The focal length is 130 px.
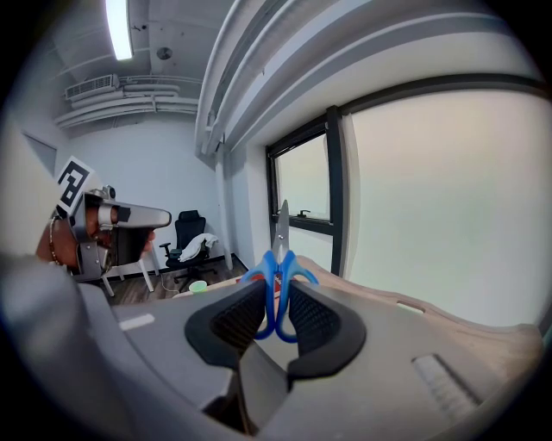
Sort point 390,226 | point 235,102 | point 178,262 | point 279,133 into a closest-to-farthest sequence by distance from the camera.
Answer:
point 390,226 < point 235,102 < point 279,133 < point 178,262

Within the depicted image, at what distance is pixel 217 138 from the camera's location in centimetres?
142.6

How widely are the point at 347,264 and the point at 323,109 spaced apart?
1188mm

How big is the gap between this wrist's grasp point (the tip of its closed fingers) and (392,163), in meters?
0.897

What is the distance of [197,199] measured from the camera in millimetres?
2086

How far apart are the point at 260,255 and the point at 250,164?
112.5 centimetres

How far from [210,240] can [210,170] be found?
1.338 m

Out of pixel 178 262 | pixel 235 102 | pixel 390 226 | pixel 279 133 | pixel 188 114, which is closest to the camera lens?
pixel 390 226

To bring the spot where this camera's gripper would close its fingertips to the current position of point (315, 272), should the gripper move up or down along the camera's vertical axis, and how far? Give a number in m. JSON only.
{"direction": "down", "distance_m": 0.236}

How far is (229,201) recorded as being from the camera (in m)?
2.270

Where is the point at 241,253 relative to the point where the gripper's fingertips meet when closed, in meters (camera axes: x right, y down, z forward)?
(-0.602, 0.544, 1.994)

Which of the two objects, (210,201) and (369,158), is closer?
(369,158)

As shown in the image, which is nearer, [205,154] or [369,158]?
[369,158]

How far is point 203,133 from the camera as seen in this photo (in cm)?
132.9

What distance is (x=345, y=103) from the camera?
2.173 feet

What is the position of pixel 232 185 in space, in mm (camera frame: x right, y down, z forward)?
(-747, -534, 2027)

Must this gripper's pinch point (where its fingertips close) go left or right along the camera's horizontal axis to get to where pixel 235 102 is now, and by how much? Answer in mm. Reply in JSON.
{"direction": "left", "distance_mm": 345}

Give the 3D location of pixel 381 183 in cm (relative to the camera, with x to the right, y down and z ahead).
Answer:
(62.8, -21.4, 65.5)

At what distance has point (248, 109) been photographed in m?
1.031

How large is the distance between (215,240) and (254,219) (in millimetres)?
648

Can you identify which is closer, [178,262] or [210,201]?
[178,262]

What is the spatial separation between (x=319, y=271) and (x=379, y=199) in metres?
0.574

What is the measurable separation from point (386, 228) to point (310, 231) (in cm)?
63.2

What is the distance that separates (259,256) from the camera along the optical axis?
161.3 centimetres

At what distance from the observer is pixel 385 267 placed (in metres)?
0.677

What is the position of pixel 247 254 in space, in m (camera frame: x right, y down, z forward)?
(-0.434, 0.524, 1.806)

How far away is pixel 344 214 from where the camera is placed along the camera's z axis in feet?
2.682
